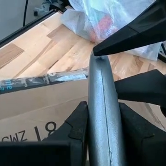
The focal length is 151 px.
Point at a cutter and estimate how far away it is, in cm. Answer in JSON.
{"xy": [99, 106], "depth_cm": 8.5}
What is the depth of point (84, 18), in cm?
45.3
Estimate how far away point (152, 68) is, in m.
0.52
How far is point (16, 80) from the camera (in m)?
0.35
